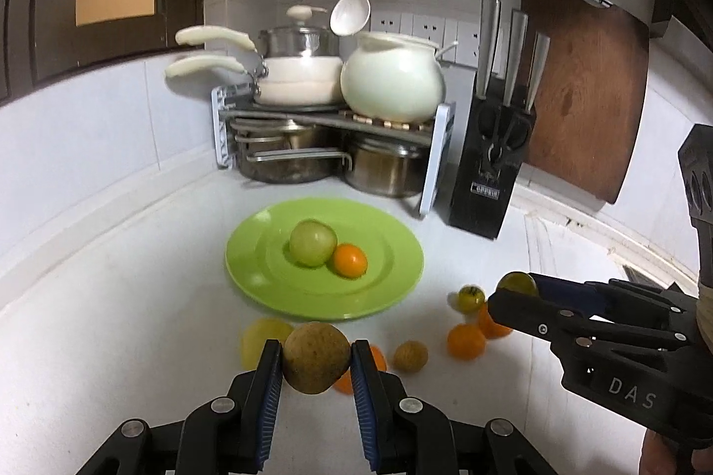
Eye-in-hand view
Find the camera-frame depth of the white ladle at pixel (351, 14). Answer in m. Roughly 0.365 m
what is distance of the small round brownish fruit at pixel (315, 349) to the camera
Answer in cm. Roughly 10.8 cm
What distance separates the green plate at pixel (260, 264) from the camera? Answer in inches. Roughly 12.8 in
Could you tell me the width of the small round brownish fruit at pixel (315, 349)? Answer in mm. Roughly 25 mm
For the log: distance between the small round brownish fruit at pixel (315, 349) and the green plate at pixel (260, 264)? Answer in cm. Roughly 22.8 cm
